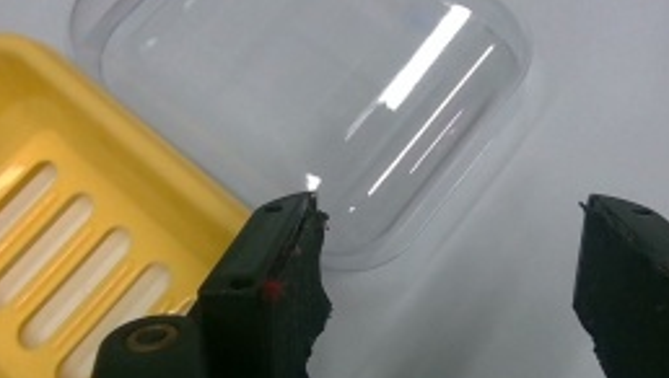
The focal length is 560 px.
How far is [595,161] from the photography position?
0.532 feet

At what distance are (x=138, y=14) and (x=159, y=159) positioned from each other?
3.41 inches

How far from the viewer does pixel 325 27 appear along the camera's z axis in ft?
0.64

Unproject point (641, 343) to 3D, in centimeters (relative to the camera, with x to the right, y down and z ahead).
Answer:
(4.3, 2.2, 7.4)

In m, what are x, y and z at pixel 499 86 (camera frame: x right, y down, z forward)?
(0.053, -0.033, 0.177)

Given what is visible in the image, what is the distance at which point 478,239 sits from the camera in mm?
161

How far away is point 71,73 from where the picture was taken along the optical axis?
165 millimetres

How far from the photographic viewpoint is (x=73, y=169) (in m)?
0.18

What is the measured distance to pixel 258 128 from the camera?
0.614 ft

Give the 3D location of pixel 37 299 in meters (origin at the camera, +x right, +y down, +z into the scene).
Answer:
(-0.085, 0.032, 0.171)

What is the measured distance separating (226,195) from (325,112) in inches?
2.15

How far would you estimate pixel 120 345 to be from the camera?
70mm

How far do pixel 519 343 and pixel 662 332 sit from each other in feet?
0.27

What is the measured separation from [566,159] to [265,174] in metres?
0.09

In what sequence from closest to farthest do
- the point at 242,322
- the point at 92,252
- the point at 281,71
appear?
1. the point at 242,322
2. the point at 92,252
3. the point at 281,71

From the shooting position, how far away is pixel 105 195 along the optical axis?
177 mm

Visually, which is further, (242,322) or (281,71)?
(281,71)

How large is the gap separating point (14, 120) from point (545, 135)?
16.3 cm

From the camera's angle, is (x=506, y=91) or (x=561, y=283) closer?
(x=561, y=283)

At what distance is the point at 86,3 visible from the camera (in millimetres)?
217

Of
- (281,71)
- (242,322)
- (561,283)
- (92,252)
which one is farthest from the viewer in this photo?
(281,71)

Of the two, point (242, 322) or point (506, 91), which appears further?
point (506, 91)

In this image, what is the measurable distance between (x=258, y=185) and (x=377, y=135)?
40mm
